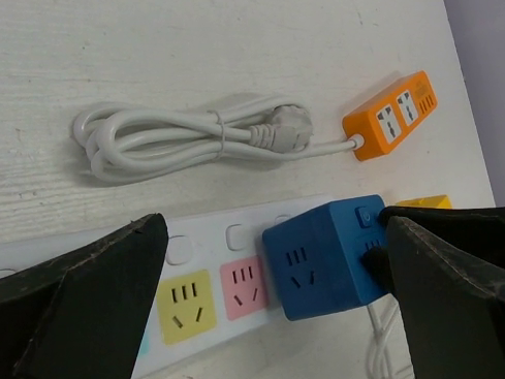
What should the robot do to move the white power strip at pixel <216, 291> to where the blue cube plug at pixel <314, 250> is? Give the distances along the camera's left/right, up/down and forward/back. right 5.7 cm; up 2.6 cm; back 0.7 cm
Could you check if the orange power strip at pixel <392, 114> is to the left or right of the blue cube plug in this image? right
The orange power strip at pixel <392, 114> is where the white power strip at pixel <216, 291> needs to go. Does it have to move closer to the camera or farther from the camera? farther
